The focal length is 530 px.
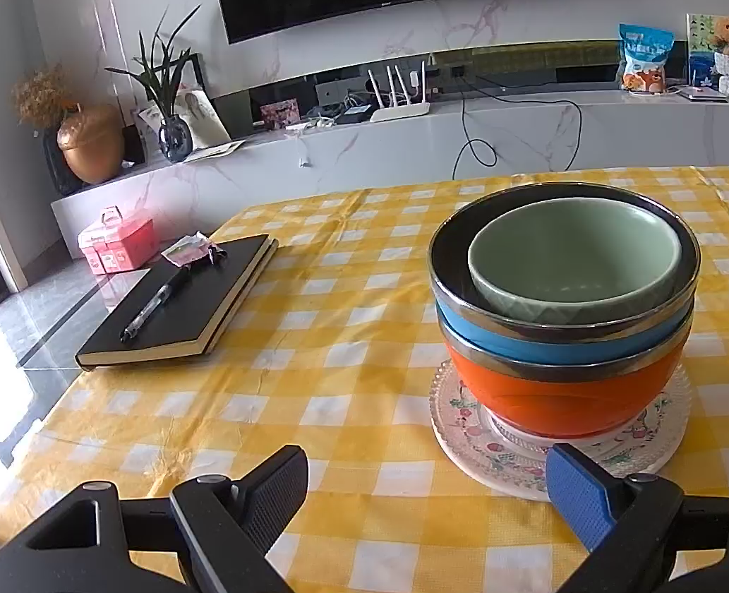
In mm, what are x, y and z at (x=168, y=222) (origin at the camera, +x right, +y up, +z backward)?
(-792, 303, -2010)

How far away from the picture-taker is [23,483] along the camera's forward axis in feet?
1.065

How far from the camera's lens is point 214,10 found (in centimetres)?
178.2

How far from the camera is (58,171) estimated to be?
2102 millimetres

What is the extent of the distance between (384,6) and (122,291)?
134.2cm

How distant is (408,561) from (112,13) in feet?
7.854

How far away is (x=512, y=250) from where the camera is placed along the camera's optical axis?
0.254 metres

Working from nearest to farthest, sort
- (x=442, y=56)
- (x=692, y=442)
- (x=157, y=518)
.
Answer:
1. (x=157, y=518)
2. (x=692, y=442)
3. (x=442, y=56)

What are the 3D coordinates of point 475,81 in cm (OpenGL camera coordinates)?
(37.6, 76.9, -173.8)

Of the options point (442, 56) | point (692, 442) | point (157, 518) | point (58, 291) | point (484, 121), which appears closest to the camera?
point (157, 518)

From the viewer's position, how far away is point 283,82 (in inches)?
75.57

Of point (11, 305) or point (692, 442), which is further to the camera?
point (11, 305)

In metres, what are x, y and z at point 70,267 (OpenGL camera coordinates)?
(-1.389, 0.155, -2.213)

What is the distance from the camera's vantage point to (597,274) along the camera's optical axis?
0.252 meters

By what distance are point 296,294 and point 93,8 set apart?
7.198 feet

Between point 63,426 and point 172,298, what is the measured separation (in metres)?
0.162

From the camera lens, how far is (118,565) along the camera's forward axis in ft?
0.210

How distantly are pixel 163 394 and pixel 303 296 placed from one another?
6.14 inches

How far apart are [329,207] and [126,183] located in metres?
1.652

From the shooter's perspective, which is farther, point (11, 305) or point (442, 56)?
point (11, 305)

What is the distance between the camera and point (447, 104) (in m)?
1.665

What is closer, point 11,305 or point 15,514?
point 15,514

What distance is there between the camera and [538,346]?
0.198 m
